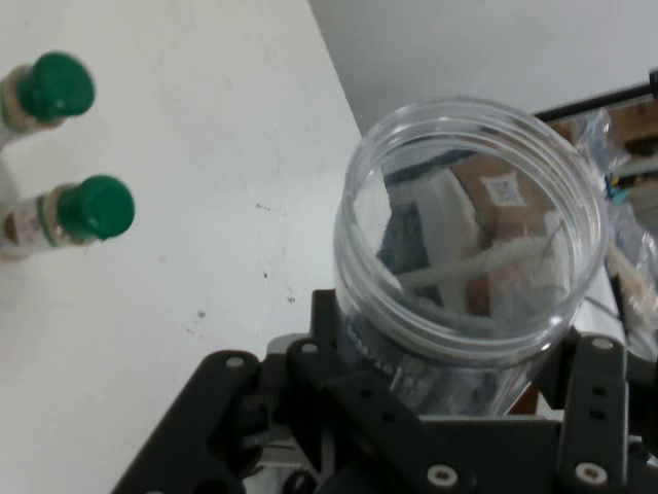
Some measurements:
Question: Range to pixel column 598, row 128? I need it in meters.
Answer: 1.37 meters

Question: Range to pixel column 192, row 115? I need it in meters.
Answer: 0.57 meters

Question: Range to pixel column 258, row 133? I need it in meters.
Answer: 0.65 meters

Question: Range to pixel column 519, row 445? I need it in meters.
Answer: 0.11 meters

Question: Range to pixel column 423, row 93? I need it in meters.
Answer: 1.18 meters

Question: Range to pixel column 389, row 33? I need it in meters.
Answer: 1.13 meters

